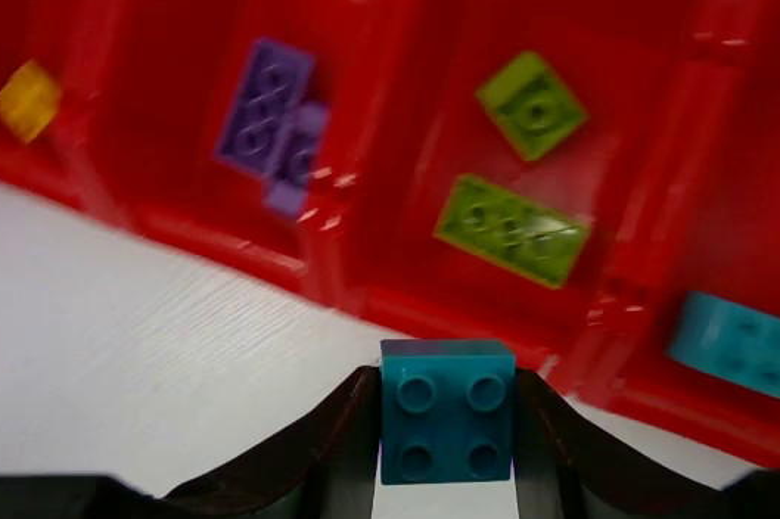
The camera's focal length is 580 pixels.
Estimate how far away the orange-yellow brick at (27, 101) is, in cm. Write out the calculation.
True size ≈ 3.6 cm
Edge pixels: (5, 124), (52, 77)
Size in the image = √((52 - 5)² + (124 - 77)²) = 66 px
Distance = focal length × true size / size in the image = 580 × 3.6 / 66 = 31.6 cm
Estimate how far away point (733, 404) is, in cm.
24.5
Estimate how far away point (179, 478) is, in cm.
33.2
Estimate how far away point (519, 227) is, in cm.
27.0
